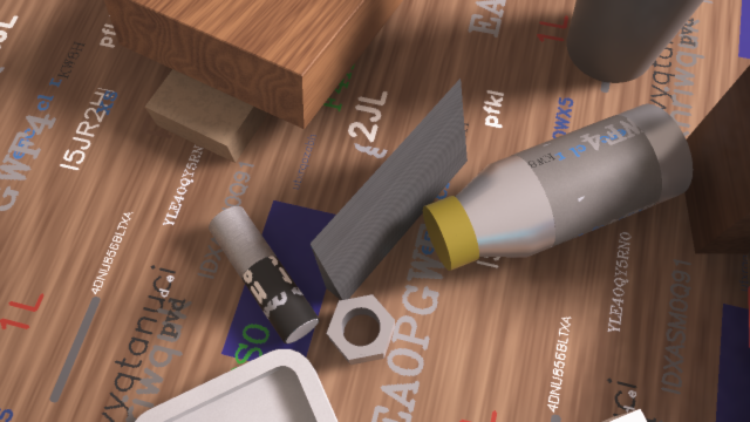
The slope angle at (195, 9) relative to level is 12°.
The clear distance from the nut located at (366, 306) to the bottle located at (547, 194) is 32 millimetres.
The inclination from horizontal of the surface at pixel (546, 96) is 0°.
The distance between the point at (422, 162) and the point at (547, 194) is 54 millimetres.
